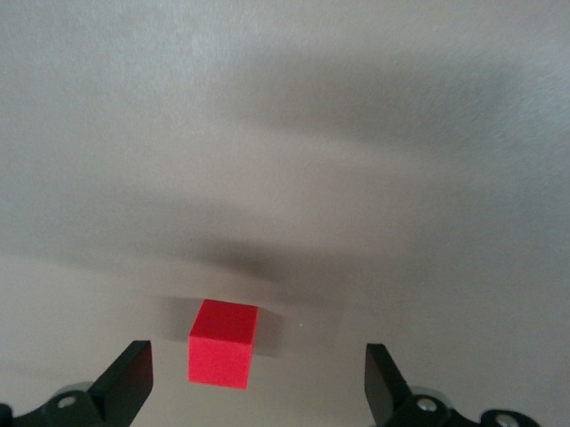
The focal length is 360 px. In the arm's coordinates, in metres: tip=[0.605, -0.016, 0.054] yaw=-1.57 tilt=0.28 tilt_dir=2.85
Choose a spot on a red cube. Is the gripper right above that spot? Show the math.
Red cube: pixel (221, 334)
Where the gripper would land: (271, 299)
Error right in the picture ~ -0.025 m
Error up in the picture ~ -0.006 m
Picture right, in the arm's axes = (cos(yaw), sin(yaw)) = (cos(-1.57), sin(-1.57)) = (0.001, -1.000)
Picture up, in the arm's axes = (-sin(yaw), cos(yaw)) = (1.000, 0.001)
Move = error right * picture right + error up * picture up = -0.025 * (0.001, -1.000) + (-0.006) * (1.000, 0.001) = (-0.006, 0.025) m
New position = tip + move = (0.605, -0.016) + (-0.006, 0.025) = (0.599, 0.009) m
Length of the move = sqrt((-0.006)**2 + 0.025**2) = 0.026 m
Lined up (within 0.02 m)? 0.026 >= 0.02, so no
